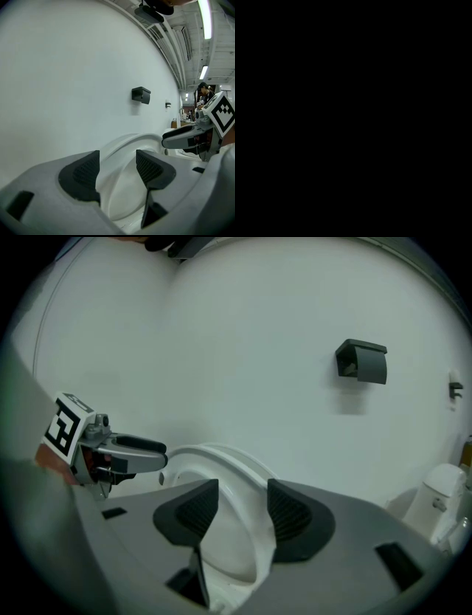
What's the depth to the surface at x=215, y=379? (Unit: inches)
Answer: 18.7
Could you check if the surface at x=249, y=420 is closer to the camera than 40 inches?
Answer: yes
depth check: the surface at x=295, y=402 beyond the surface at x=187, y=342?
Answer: no
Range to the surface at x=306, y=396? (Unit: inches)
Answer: 14.3
